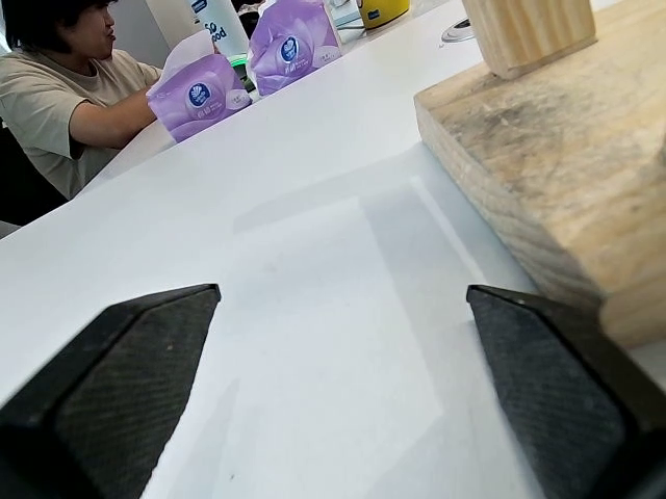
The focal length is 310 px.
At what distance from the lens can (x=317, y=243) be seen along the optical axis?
0.562ft

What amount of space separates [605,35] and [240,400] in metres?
0.228

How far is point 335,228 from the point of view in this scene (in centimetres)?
17.5

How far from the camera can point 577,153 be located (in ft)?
0.324

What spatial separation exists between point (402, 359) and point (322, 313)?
4.2 centimetres

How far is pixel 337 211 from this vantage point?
7.29 inches

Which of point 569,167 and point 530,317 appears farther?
point 569,167

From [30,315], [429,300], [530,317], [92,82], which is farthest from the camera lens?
[92,82]

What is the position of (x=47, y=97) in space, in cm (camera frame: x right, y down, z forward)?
(-64.8, -38.7, 68.8)

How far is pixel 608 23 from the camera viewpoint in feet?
0.492

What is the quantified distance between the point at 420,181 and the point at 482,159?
0.055 metres

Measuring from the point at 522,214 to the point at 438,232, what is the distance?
47 mm

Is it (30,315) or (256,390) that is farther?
(30,315)

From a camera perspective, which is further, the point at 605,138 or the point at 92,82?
the point at 92,82

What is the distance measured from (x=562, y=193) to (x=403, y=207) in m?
0.079

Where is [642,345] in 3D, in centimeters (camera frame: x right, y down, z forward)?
(8.1, 2.0, 8.3)

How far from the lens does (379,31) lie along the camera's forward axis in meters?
0.472

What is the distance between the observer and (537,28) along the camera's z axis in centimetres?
13.7

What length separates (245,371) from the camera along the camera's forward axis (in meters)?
0.131

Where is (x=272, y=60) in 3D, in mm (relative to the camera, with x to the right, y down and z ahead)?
(-92, -288, 431)

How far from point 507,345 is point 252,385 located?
94mm

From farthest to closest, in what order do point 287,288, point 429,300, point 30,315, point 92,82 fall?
point 92,82 > point 30,315 > point 287,288 > point 429,300

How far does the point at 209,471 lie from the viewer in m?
0.106
